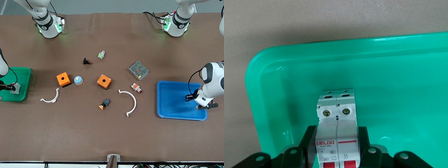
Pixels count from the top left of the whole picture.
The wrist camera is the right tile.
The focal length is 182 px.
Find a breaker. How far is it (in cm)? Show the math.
Location: (337, 139)
Edge pixels: (316, 138), (357, 134)
Span in pixels = √((357 − 316)² + (138 − 134)²) = 41 px
Actual span ≈ 3.4 cm
Depth = focal length × actual span / span in pixels = 182 × 3.4 / 41 = 15.1 cm
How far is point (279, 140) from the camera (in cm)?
20.4
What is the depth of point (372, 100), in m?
0.209
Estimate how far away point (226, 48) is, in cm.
19.1
